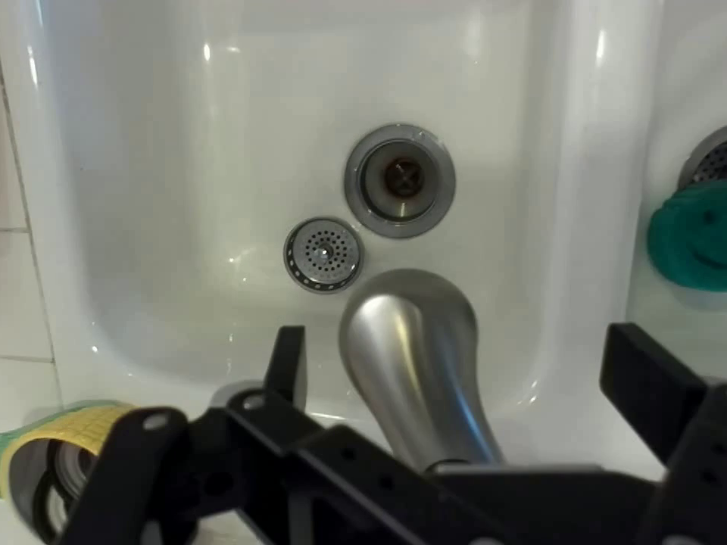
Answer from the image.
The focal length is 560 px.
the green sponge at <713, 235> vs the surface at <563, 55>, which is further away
The green sponge at <713, 235>.
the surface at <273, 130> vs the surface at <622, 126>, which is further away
The surface at <273, 130>.
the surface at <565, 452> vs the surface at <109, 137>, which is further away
The surface at <109, 137>.
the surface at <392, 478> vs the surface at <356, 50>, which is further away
The surface at <356, 50>.
